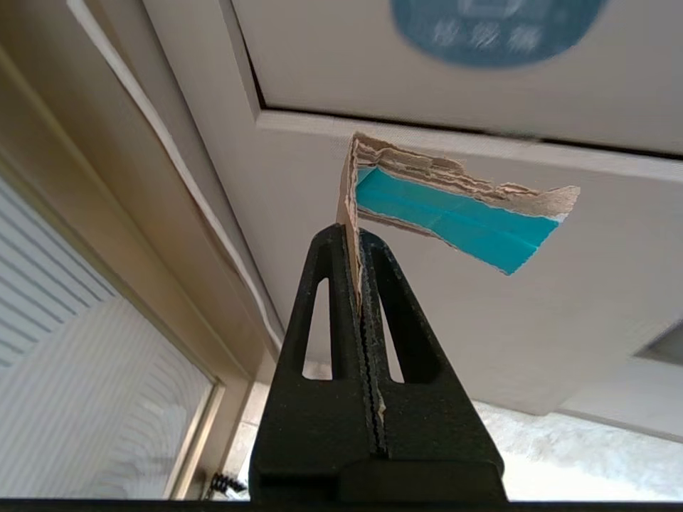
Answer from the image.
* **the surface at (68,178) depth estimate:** 0.32 m
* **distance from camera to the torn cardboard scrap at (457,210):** 0.12 m
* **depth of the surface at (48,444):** 0.39 m
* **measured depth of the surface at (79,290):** 0.38 m
